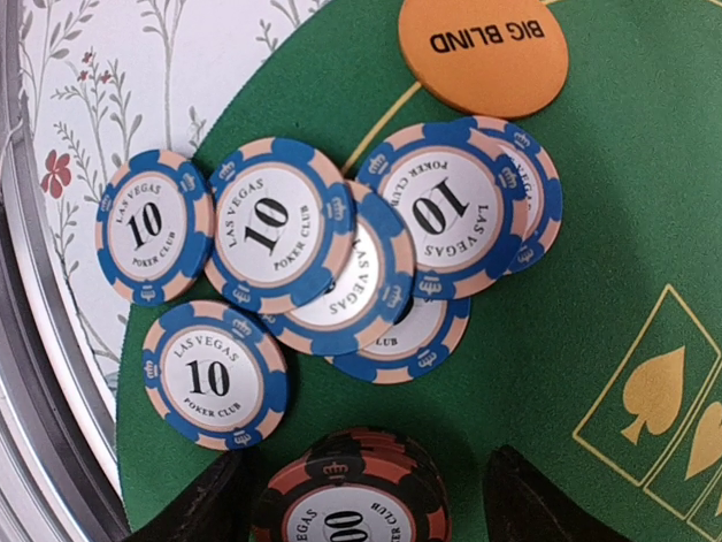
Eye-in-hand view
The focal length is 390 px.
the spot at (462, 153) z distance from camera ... 8.2 centimeters
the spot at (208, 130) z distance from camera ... 9.3 centimeters
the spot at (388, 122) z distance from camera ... 9.1 centimeters
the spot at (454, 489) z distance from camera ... 9.5 centimeters
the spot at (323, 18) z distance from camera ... 9.1 centimeters
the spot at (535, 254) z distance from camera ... 8.8 centimeters
